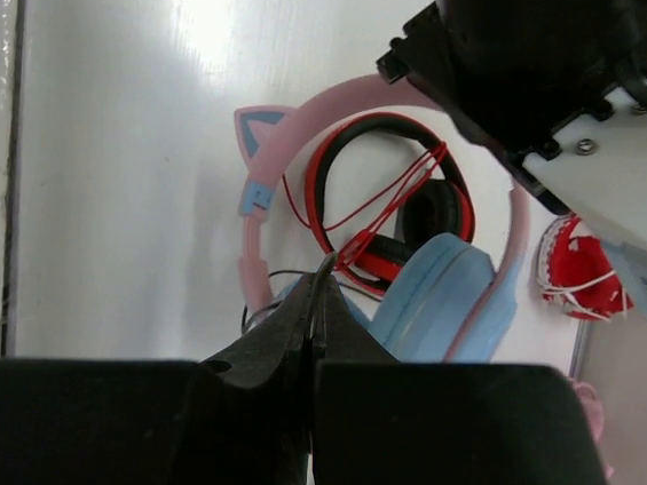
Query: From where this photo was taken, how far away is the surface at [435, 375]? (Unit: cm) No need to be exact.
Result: 3
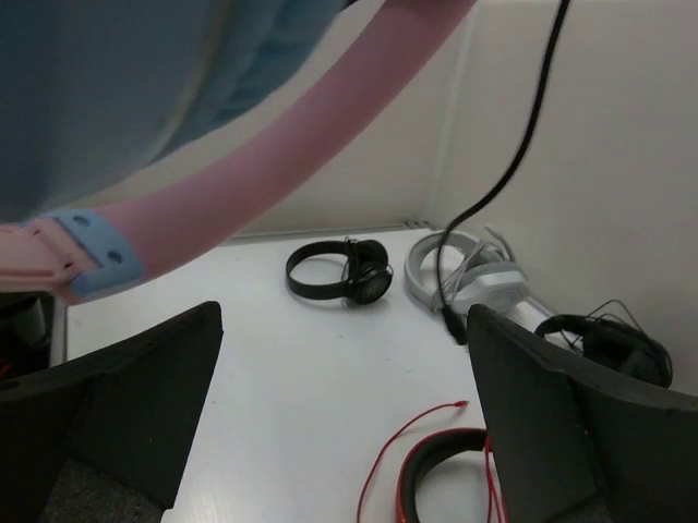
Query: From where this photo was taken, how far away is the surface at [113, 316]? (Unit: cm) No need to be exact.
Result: 55
